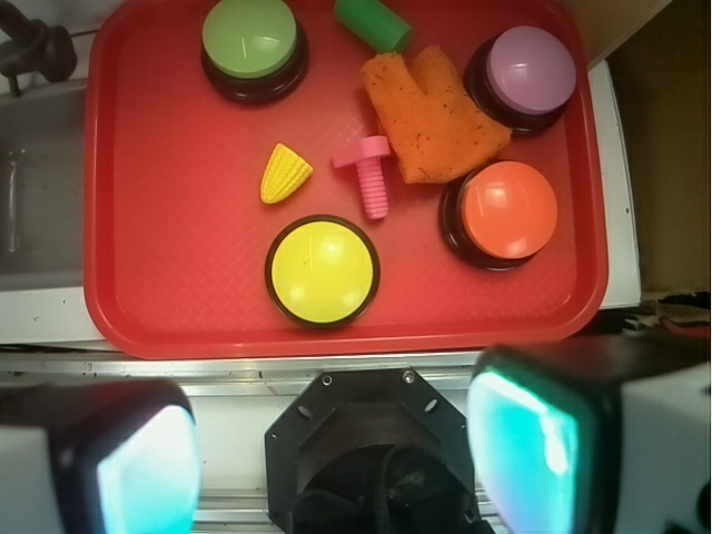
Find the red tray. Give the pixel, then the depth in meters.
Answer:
(168, 267), 0.317 meters

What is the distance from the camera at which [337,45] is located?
329mm

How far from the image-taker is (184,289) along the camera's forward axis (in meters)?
0.316

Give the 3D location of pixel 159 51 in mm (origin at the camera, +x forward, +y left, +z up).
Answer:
(326, 167, 206)

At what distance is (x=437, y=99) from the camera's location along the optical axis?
28.1cm

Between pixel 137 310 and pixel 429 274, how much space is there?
10.12 inches

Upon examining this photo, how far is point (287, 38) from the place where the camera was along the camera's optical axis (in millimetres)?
289

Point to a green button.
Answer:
(253, 42)

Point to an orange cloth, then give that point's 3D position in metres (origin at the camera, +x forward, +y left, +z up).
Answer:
[428, 118], at (0.279, -0.070, 0.118)

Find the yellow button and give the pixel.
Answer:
(324,272)

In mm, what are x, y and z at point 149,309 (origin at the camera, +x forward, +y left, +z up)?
(314, 164, -33)

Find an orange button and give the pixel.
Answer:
[506,211]

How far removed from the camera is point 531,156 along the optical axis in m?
0.322

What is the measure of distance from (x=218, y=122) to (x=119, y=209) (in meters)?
0.118

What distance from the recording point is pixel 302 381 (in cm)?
31.2

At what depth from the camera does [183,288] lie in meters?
0.316

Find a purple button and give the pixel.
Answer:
(530,71)

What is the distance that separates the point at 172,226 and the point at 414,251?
212 millimetres

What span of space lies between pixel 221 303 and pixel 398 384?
0.164 m

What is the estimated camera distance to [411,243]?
1.047 ft
